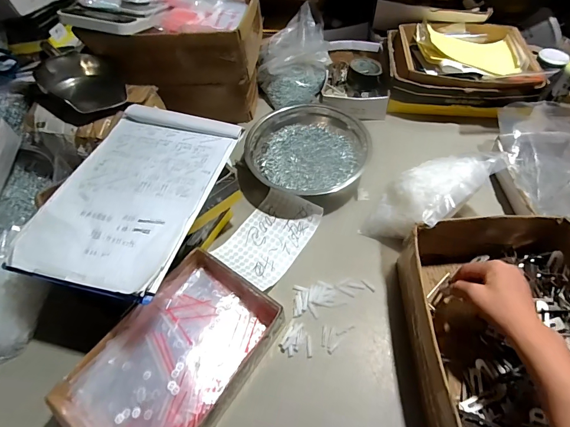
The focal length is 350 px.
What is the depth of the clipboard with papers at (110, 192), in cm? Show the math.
Endpoints: (6, 267), (241, 129)
True size ≈ 40.5 cm
Size in pixels = √((241 - 6)² + (267 - 129)²) = 273 px
Distance from the camera = focal length · true size / size in pixels = 350 · 40.5 / 273 = 51.9 cm
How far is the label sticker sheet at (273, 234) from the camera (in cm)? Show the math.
Endpoints: (298, 196), (238, 274)
True size ≈ 17.9 cm
Size in pixels = √((298 - 238)² + (274 - 196)²) = 98 px
Distance from the camera = focal length · true size / size in pixels = 350 · 17.9 / 98 = 63.9 cm
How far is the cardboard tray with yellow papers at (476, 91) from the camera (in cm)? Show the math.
Endpoints: (388, 70), (549, 76)
True size ≈ 39.3 cm
Size in pixels = √((549 - 388)² + (76 - 70)²) = 161 px
Distance from the camera = focal length · true size / size in pixels = 350 · 39.3 / 161 = 85.4 cm
